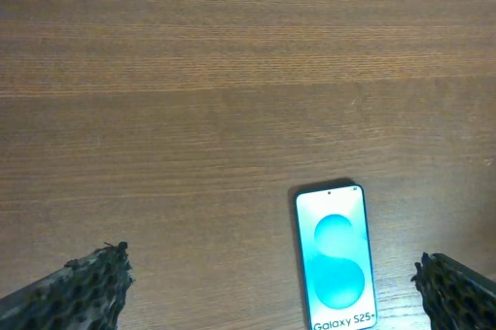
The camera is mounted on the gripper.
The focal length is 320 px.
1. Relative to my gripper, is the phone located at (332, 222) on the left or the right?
right
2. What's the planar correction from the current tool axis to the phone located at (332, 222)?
5.5 cm to the right, 13.5 cm down
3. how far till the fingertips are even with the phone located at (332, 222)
19.4 cm
